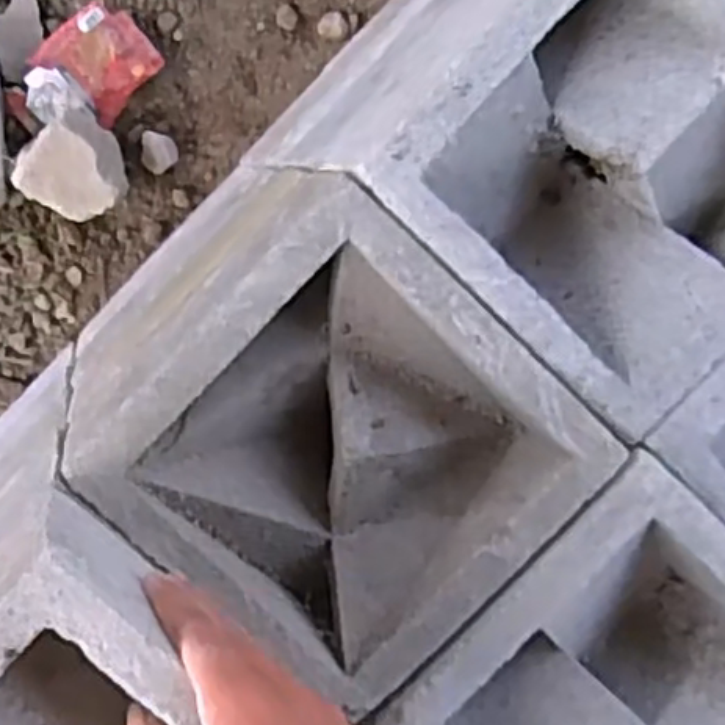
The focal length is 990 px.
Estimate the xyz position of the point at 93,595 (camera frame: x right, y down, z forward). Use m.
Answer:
(-0.105, 0.090, 0.379)

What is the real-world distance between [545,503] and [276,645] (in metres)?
0.149

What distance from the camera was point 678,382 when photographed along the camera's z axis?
0.533 metres

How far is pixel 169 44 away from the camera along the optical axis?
2.640 feet

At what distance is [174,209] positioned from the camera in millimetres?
835

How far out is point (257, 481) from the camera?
20.45 inches

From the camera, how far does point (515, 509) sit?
52.3 cm

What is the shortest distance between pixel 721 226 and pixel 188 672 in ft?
1.232

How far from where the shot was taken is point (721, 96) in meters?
0.508

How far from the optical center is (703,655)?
1.991 feet

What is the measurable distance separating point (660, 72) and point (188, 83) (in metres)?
0.432

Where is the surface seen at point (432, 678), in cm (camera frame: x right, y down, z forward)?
(3.0, 15.6, 52.5)

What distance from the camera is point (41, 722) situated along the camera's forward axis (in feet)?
1.345

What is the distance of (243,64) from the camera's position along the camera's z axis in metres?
0.827

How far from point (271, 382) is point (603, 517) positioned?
174 millimetres

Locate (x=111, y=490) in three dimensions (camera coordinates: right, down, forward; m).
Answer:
(-0.123, 0.062, 0.472)
